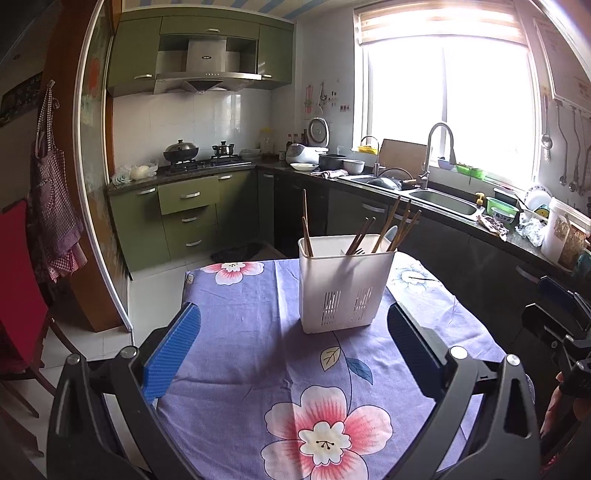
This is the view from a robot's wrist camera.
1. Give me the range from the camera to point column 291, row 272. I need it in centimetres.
From the viewpoint of this photo, point column 291, row 272 is 54.0 centimetres away.
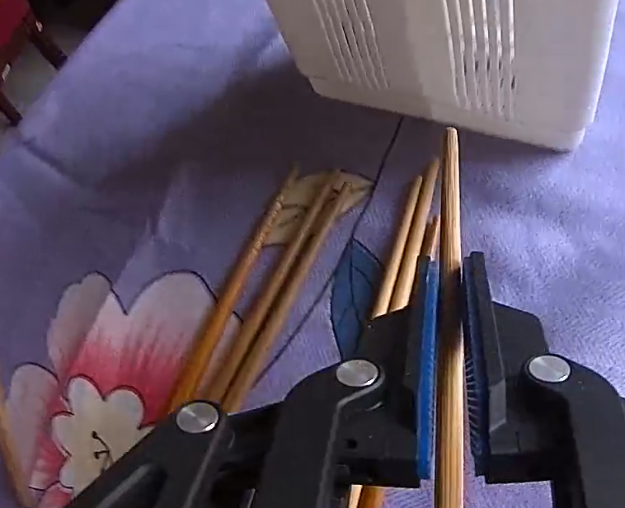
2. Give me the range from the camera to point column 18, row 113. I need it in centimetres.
From the viewpoint of this photo, point column 18, row 113 is 164.0 centimetres away.
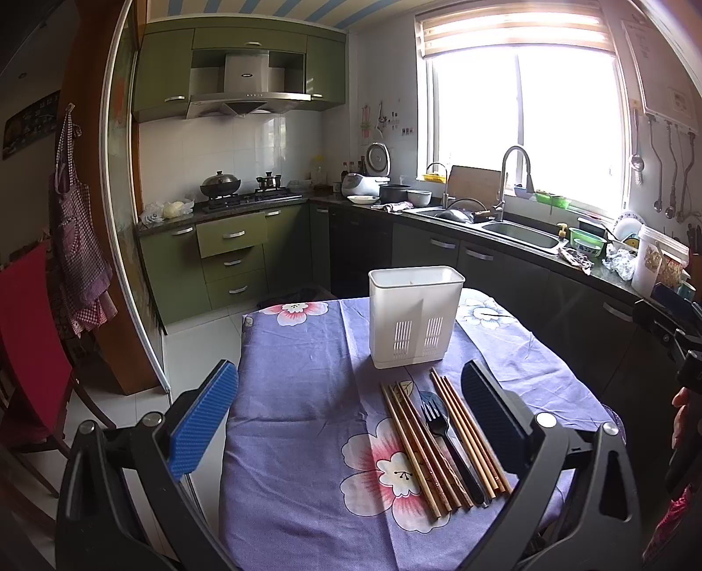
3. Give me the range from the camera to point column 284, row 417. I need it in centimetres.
From the viewpoint of this photo, point column 284, row 417 is 34.6 centimetres away.
